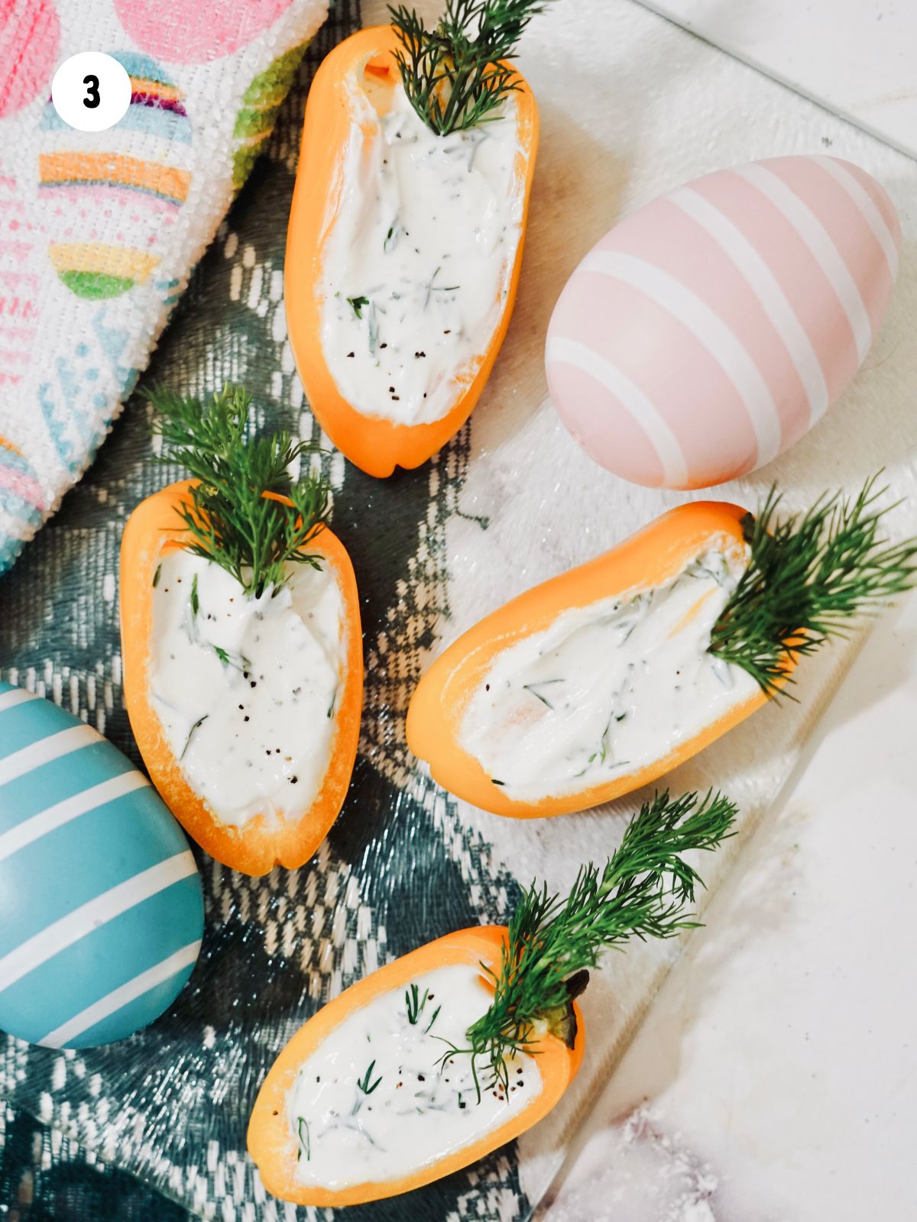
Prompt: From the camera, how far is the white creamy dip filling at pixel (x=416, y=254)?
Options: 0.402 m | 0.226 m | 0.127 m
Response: 0.226 m

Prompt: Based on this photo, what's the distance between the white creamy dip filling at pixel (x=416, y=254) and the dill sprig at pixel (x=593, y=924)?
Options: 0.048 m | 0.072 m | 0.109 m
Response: 0.109 m

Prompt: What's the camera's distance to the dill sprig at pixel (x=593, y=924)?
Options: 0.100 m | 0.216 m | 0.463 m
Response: 0.216 m

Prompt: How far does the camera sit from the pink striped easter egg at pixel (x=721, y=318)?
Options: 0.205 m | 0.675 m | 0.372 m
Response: 0.205 m

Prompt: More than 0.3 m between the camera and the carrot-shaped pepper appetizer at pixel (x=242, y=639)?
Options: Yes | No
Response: No

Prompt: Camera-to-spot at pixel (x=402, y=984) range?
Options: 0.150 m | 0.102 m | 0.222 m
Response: 0.222 m

